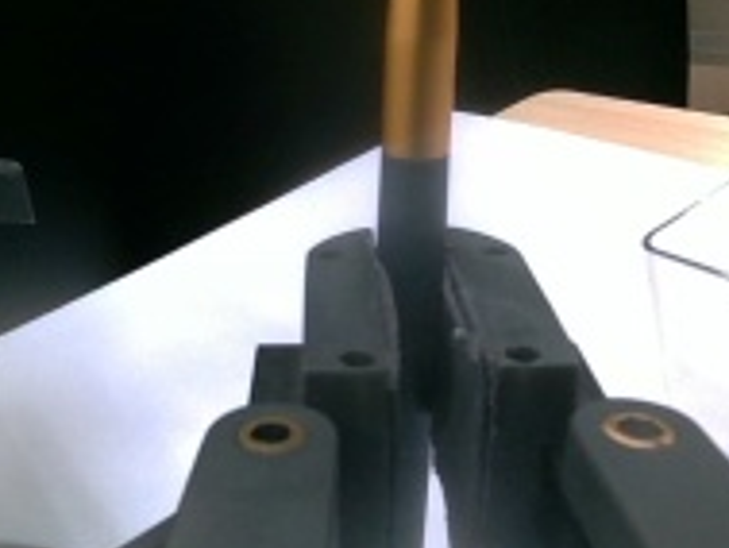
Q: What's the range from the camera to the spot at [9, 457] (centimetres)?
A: around 40.1 cm
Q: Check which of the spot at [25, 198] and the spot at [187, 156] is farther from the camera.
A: the spot at [187, 156]
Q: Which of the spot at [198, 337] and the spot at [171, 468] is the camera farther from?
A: the spot at [198, 337]
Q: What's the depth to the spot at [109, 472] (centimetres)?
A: around 37.1 cm
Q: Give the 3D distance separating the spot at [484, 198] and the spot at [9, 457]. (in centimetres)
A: around 29.5 cm
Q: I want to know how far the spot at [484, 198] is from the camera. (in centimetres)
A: around 50.3 cm
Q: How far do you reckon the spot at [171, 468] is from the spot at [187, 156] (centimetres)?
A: around 72.6 cm
